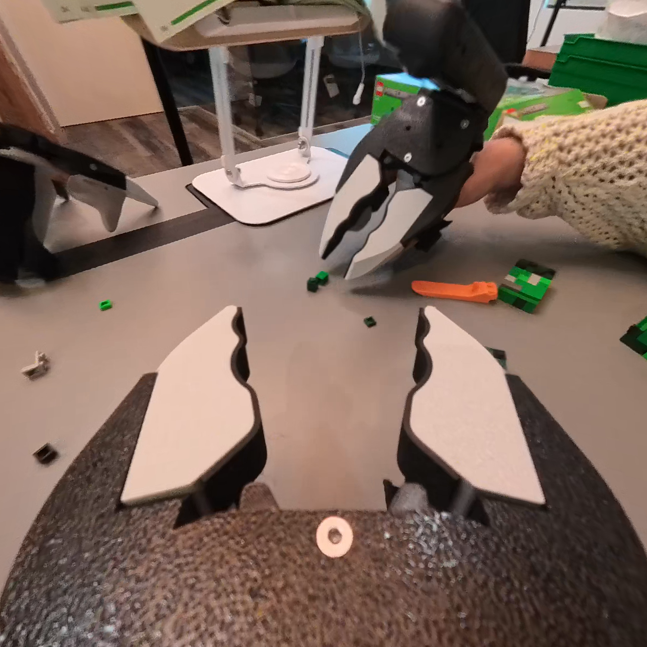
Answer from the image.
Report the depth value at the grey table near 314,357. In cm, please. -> ~22.4 cm
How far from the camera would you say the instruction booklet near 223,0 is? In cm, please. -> ~21.9 cm
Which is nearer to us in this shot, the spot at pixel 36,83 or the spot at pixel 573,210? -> the spot at pixel 573,210
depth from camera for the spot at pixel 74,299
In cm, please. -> ~26.5 cm
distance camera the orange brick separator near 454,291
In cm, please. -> ~26.6 cm
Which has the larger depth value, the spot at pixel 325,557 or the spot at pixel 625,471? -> the spot at pixel 625,471
